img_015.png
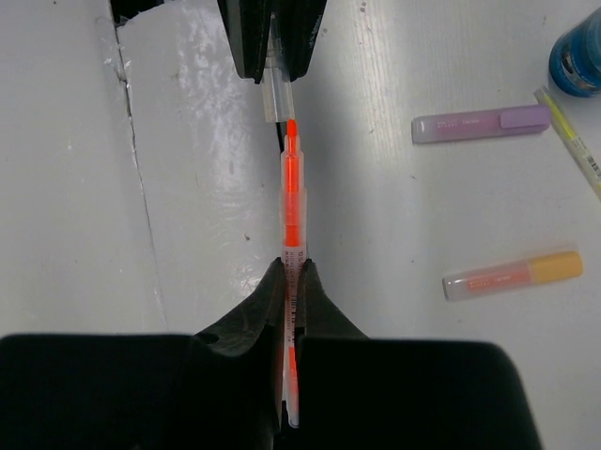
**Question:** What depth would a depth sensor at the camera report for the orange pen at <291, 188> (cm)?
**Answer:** 13.0 cm

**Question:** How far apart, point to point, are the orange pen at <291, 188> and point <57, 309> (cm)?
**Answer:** 39.8 cm

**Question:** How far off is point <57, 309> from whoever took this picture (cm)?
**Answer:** 40.1 cm

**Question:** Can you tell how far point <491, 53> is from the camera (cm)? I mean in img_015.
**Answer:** 33.0 cm

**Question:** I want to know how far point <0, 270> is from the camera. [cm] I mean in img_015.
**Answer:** 40.4 cm

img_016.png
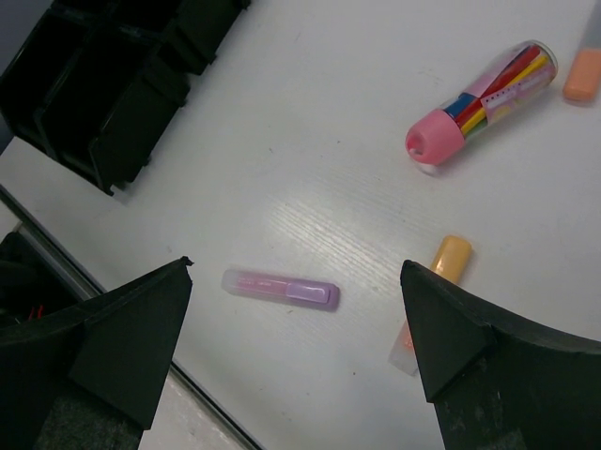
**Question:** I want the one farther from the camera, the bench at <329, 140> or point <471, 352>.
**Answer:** the bench at <329, 140>

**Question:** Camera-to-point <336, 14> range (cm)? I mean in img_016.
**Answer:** 43.6 cm

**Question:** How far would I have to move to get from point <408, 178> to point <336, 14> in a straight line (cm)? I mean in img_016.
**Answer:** 23.3 cm

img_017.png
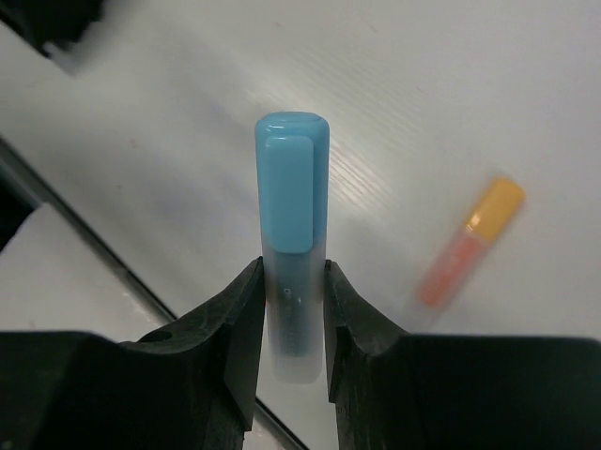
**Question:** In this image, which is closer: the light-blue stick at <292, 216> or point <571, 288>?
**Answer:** the light-blue stick at <292, 216>

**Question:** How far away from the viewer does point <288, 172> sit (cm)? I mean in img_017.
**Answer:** 11.3 cm

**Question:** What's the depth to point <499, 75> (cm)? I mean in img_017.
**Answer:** 26.2 cm

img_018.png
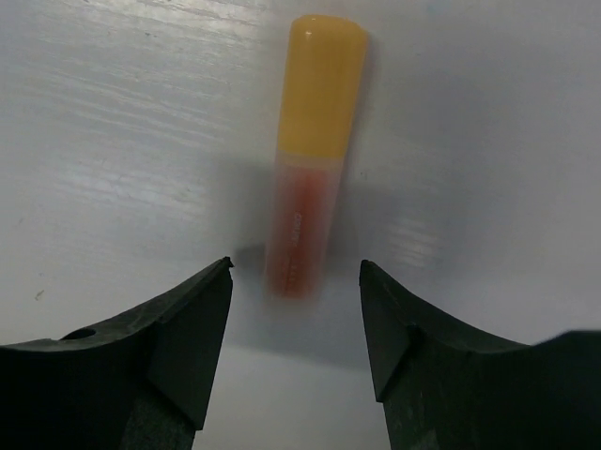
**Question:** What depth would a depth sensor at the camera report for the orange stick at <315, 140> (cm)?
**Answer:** 12.1 cm

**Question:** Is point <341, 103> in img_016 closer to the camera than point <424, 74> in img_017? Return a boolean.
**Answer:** false

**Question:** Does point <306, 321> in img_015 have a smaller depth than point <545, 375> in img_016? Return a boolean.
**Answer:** false

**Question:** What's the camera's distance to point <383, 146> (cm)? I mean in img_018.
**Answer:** 13.7 cm

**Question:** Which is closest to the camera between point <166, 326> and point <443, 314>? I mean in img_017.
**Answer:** point <166, 326>

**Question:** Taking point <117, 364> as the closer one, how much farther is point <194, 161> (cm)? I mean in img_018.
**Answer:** 7.6 cm

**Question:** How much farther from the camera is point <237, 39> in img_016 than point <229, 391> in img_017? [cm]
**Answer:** 40.1 cm

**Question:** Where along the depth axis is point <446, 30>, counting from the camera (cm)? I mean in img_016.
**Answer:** 38.2 cm

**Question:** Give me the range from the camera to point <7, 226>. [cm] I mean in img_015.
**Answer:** 39.7 cm

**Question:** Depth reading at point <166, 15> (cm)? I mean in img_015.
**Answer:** 35.4 cm

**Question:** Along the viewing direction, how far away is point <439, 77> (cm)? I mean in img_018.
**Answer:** 12.8 cm

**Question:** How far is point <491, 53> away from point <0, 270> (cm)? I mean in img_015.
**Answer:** 55.2 cm

